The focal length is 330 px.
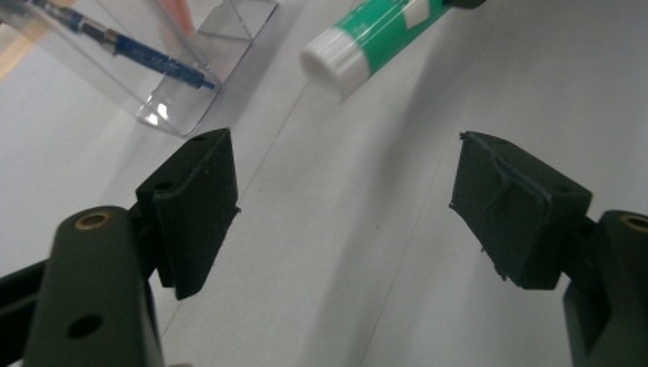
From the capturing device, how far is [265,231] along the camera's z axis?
6.81 inches

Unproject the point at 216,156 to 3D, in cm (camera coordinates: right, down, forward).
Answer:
(-2.9, -0.7, 8.9)

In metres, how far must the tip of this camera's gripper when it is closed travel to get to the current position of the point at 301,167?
0.077

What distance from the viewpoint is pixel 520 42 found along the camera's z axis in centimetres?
18.0

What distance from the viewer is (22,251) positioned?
215mm

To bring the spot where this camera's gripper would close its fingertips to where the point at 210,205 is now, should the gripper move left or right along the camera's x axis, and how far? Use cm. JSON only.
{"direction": "left", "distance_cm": 3.4}

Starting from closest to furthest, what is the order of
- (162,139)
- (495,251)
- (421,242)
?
(495,251)
(421,242)
(162,139)

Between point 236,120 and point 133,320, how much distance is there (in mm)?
172

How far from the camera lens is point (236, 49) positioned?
0.772 ft

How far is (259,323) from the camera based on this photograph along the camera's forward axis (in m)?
0.155

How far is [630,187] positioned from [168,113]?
0.805ft

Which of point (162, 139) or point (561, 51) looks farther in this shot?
point (162, 139)

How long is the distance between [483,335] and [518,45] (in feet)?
0.494

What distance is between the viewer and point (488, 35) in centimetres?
18.7

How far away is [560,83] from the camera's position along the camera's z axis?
0.540ft

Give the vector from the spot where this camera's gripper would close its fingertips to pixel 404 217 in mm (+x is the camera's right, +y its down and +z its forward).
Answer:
(33, 21, 49)

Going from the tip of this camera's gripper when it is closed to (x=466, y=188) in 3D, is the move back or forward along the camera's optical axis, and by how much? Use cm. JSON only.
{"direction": "back", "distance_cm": 2.2}

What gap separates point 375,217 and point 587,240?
0.101m

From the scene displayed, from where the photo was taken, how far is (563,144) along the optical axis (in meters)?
0.152

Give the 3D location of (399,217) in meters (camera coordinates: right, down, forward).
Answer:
(0.036, 0.016, 0.158)

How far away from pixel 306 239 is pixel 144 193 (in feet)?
0.330

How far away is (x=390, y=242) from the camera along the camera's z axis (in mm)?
154

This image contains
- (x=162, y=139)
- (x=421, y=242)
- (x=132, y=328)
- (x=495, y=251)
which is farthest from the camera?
(x=162, y=139)

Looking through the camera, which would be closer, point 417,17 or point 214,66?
point 417,17

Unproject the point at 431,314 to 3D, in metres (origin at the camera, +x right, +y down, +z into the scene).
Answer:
(0.045, 0.054, 0.137)

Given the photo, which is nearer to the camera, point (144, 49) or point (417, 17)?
point (417, 17)

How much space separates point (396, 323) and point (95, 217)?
0.117m
